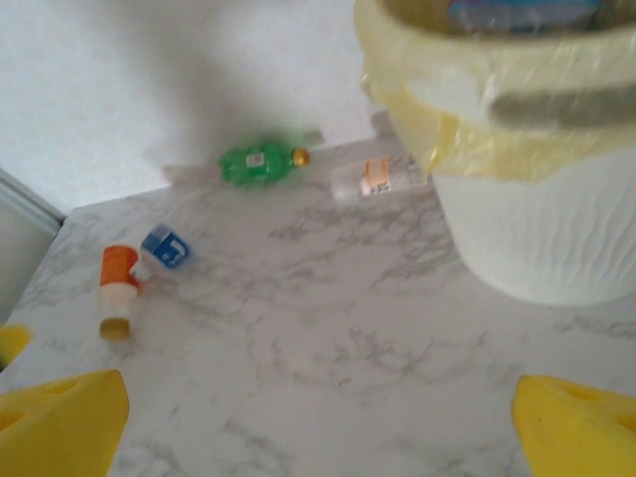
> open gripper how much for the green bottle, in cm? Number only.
5.9
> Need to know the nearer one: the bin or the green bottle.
bin
